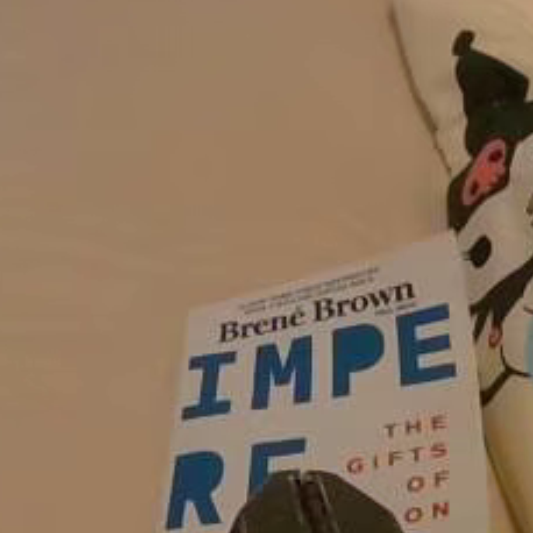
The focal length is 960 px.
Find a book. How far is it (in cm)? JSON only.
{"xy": [333, 429], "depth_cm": 41.1}
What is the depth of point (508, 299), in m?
0.458
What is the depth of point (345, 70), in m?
0.673
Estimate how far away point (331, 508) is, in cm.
9.5
